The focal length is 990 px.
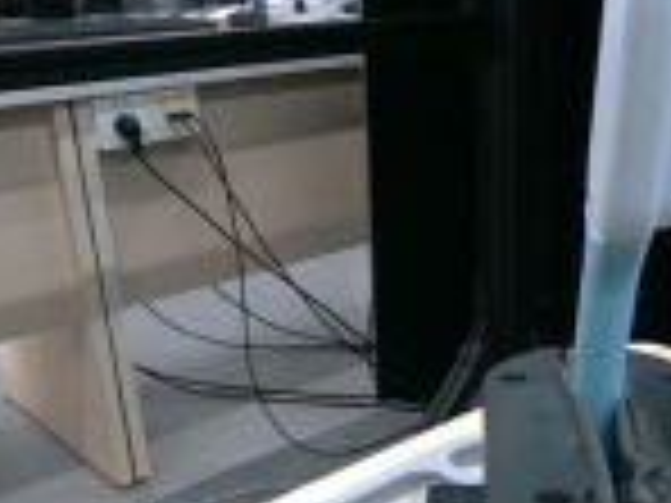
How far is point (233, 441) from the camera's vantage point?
1865 millimetres

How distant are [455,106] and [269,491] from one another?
718mm

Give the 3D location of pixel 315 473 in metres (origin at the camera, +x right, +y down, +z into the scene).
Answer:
(-0.034, 0.390, 1.729)

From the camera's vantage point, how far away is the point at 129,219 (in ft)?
5.303

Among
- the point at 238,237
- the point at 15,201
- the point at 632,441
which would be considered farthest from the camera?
the point at 238,237

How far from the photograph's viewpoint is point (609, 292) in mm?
89

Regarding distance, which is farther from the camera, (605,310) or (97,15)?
(97,15)

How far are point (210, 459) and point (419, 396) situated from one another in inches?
17.11

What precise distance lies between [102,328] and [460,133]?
0.644m

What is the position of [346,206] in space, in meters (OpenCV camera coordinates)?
(0.027, -0.080, 1.854)

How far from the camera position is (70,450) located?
1897 millimetres

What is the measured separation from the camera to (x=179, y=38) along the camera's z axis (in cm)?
113.4

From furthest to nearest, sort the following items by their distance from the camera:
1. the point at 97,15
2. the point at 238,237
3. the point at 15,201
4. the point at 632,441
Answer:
1. the point at 97,15
2. the point at 238,237
3. the point at 15,201
4. the point at 632,441

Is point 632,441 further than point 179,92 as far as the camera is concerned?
No

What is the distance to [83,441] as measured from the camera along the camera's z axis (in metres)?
1.809

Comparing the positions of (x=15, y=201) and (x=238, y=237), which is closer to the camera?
(x=15, y=201)

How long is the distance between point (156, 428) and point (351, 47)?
3.200 ft

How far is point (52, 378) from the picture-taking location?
1.850 meters

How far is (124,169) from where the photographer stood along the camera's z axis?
1.590 m

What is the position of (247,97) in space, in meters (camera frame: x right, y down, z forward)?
(-0.135, -0.246, 1.690)

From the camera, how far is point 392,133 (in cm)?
145.6

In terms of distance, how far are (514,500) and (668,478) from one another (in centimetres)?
1.3

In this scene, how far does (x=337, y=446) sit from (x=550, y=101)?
30.03 inches
